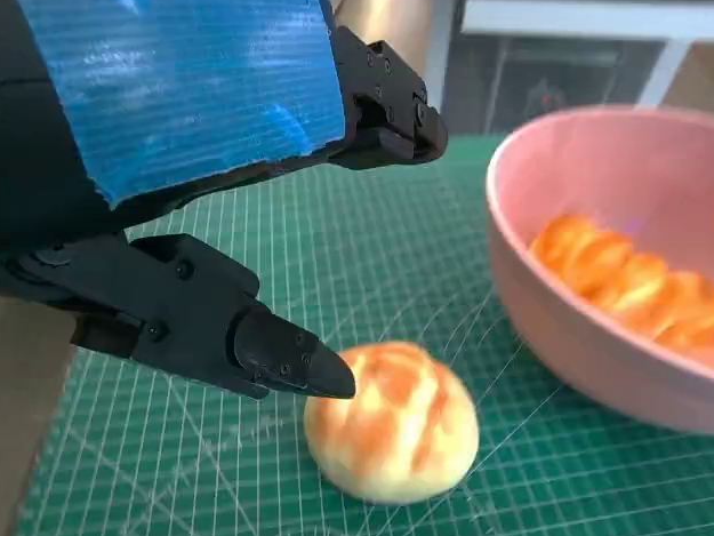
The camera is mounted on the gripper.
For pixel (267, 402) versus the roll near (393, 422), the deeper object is pixel (267, 402).
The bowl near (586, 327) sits 16.7 cm from the camera.
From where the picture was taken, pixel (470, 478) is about 21.8 cm away.
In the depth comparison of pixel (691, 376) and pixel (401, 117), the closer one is pixel (401, 117).
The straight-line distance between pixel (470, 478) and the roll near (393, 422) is 6.2 cm.
